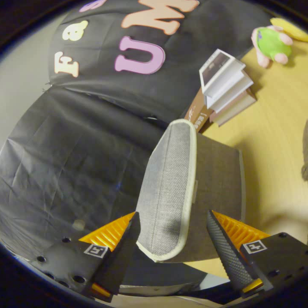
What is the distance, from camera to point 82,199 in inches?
28.39

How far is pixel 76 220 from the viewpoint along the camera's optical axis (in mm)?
658

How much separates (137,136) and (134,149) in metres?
0.115

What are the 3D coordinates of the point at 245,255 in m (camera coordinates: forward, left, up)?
(0.046, -0.049, -0.067)

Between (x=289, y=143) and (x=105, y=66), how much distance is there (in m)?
1.059

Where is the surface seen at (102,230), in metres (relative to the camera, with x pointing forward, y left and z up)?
(0.096, 0.047, -0.072)

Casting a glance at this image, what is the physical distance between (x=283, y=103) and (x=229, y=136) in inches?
8.04

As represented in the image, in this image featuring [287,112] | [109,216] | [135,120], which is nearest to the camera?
[287,112]

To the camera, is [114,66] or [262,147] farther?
[114,66]

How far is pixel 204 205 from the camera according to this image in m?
0.187

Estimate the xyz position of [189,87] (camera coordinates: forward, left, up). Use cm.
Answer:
(78.3, -20.6, 48.7)

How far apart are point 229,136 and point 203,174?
0.238 meters

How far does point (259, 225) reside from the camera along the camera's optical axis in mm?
182

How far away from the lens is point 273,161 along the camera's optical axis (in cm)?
20.6

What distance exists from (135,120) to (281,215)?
3.331 ft

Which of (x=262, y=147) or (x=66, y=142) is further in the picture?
(x=66, y=142)

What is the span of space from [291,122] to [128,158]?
0.858 m

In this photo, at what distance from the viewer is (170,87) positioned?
0.818 meters

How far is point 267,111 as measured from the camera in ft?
0.793

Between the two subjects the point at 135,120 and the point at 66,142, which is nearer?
the point at 66,142

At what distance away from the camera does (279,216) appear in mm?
150

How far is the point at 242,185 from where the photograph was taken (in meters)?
0.250

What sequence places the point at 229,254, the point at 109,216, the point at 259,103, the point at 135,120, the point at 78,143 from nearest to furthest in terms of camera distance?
the point at 229,254
the point at 259,103
the point at 109,216
the point at 78,143
the point at 135,120
